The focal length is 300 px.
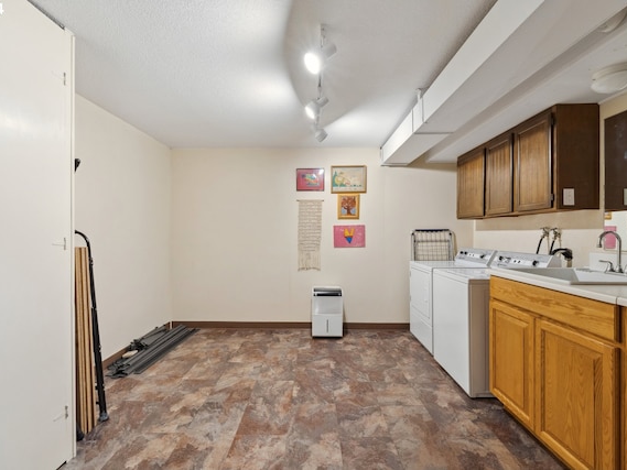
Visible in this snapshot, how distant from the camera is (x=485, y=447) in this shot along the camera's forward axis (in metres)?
1.84

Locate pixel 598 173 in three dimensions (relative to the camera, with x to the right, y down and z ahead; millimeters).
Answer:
(2086, -451, 2261)

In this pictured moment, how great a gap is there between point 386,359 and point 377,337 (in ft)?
2.21

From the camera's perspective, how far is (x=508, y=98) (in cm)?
226

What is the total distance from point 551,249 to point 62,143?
3.63 metres

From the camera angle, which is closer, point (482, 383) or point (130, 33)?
point (130, 33)

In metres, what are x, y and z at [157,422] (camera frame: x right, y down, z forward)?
(-1.07, 1.27, 2.03)

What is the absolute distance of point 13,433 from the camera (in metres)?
1.33

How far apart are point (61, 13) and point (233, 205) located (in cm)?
265

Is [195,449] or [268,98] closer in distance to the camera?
[195,449]

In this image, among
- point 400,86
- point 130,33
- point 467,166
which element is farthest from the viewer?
point 467,166

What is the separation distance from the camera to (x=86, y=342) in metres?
1.87

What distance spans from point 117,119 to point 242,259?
83.5 inches

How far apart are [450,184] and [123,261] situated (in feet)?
13.3

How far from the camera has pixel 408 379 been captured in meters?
2.69

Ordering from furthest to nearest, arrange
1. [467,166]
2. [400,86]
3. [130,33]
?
[467,166]
[400,86]
[130,33]

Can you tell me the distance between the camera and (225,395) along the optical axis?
2382 mm

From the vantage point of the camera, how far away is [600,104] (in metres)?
2.25

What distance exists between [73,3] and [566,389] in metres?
3.19

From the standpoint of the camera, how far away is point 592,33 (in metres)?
1.57

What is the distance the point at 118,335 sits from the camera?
9.77ft

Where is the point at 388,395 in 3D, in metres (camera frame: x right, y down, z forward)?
(0.59, 1.28, 2.41)

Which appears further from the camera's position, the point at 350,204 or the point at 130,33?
the point at 350,204
